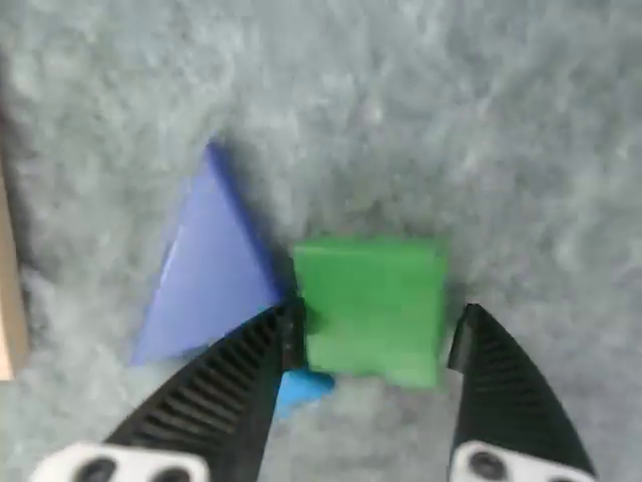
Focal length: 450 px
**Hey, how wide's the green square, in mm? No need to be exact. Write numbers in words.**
Thirty-three millimetres

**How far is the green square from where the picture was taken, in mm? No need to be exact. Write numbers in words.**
One hundred twelve millimetres

